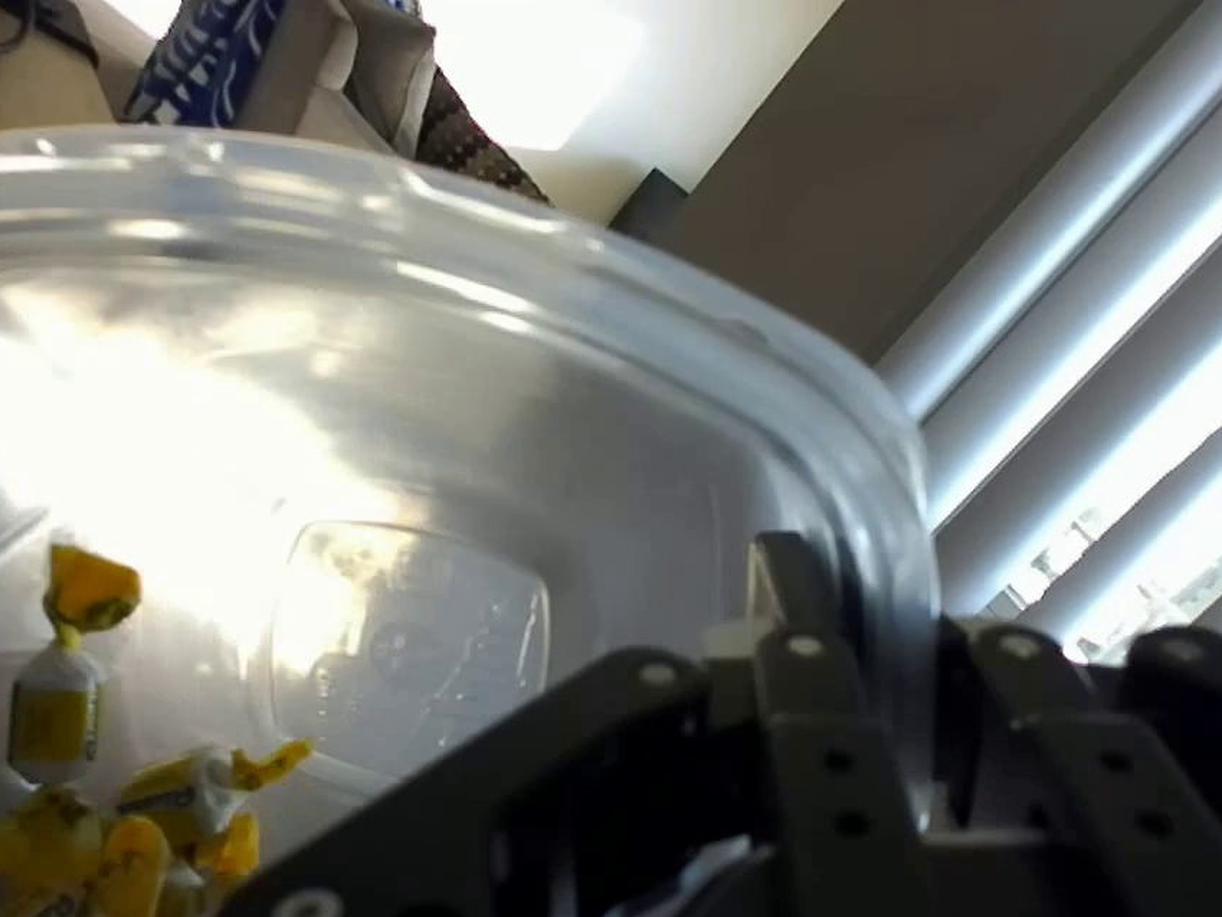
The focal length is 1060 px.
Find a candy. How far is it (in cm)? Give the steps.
Location: (92, 592)
Endpoints: (37, 784), (99, 557)
Span in the image = √((99 − 37)² + (784 − 557)²) = 235 px
Physical span ≈ 4.5 cm
Depth = focal length × physical span ÷ span in the image = 1060 × 4.5 ÷ 235 = 20.3 cm
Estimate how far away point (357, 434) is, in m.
0.21
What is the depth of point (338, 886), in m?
0.09
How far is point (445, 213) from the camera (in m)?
0.15
